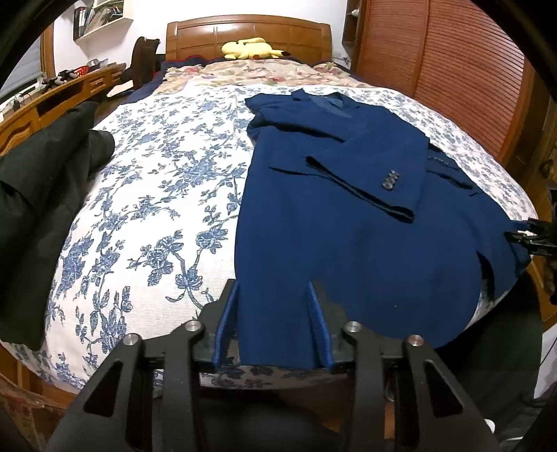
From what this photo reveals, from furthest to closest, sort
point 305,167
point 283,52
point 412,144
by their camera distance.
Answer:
point 283,52 → point 412,144 → point 305,167

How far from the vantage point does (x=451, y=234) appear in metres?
0.165

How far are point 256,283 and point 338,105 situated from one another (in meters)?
0.549

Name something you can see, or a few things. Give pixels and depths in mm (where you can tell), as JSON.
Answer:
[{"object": "black garment", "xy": [38, 181]}, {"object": "yellow plush toy", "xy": [251, 48]}, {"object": "navy blue suit jacket", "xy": [348, 222], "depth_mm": 163}, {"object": "wooden headboard", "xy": [247, 31]}]

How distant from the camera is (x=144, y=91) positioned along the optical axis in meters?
0.659

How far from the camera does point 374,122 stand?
406mm

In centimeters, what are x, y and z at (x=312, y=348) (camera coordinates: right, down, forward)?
(1.9, 5.4, 9.1)

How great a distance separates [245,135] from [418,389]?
1.126 feet

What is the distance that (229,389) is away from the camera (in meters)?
0.110

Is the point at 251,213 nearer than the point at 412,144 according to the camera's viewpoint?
Yes

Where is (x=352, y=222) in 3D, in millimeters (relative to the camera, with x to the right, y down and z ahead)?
(63, -9, 164)

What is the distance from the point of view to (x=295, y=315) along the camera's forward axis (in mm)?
103

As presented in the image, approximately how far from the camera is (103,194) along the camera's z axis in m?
0.191

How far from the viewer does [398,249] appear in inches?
5.92

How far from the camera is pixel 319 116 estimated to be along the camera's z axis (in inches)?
13.63

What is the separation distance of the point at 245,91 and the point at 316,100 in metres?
0.222

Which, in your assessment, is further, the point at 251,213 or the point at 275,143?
the point at 275,143

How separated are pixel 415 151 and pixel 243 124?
31.8cm
